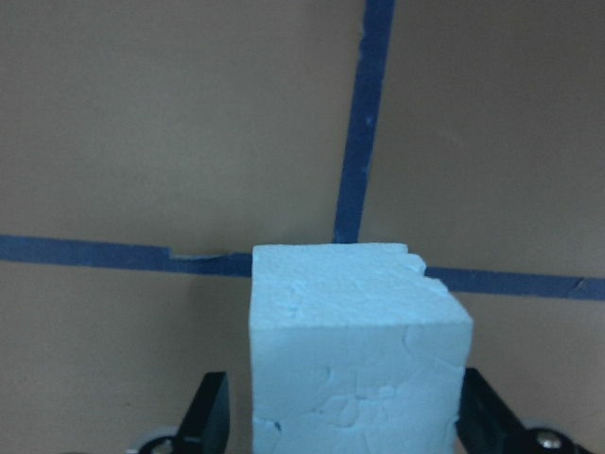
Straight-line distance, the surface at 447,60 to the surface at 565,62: 4.3 centimeters.
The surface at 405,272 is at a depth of 13.5 centimeters.
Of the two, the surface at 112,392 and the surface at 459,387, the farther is the surface at 112,392.
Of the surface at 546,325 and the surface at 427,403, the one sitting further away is the surface at 546,325.
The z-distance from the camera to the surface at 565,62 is 15.4 centimeters.
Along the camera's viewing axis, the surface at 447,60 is 15.0 centimeters out.
